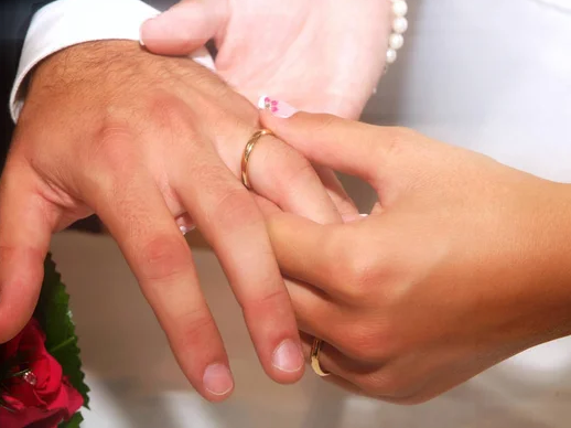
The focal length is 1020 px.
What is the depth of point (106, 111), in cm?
40.5
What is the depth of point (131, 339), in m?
0.522
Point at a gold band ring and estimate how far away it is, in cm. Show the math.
Location: (248, 153)
Edge pixels: (243, 184), (261, 129)
Apparent size = √((261 − 243)² + (184 − 129)²) = 58 px
Physical size ≈ 2.3 cm
Depth = focal length × physical size / apparent size = 1020 × 2.3 / 58 = 40.4 cm
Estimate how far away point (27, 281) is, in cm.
37.6
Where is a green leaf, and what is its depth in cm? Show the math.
Location: (60, 328)
Edge pixels: (47, 255), (85, 406)
Apparent size = √((85 − 47)² + (406 − 255)²) = 156 px
Physical size ≈ 6.7 cm
Depth = focal length × physical size / apparent size = 1020 × 6.7 / 156 = 43.8 cm
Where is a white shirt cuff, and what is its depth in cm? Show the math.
Location: (83, 29)
Edge pixels: (23, 51), (155, 9)
Apparent size = √((155 − 23)² + (51 − 9)²) = 139 px
Physical size ≈ 6.1 cm
Depth = focal length × physical size / apparent size = 1020 × 6.1 / 139 = 44.8 cm
